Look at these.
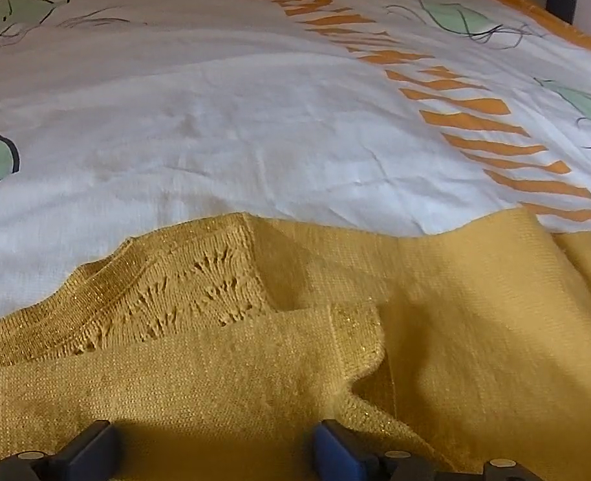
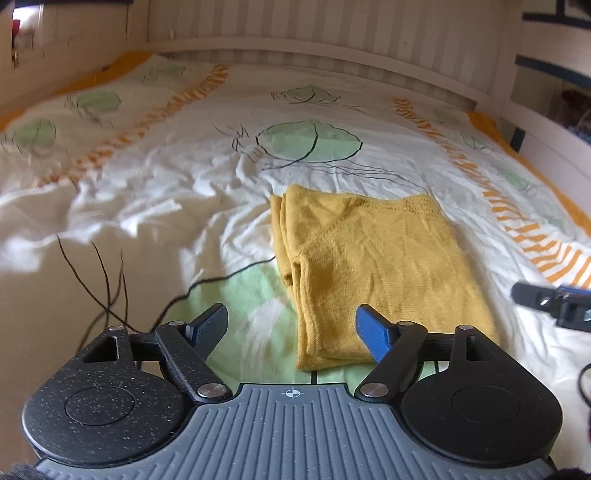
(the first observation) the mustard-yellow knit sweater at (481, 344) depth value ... 15.9 cm
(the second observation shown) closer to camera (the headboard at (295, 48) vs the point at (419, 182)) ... the point at (419, 182)
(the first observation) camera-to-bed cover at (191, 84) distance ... 31.5 cm
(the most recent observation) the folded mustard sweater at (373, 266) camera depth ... 23.6 cm
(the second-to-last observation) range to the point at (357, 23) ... 50.2 cm
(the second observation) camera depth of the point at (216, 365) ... 17.4 cm
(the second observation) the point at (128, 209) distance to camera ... 29.1 cm
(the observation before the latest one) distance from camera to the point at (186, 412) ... 12.4 cm
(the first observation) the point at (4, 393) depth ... 12.3 cm
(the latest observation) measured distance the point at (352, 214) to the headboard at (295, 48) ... 110.4 cm
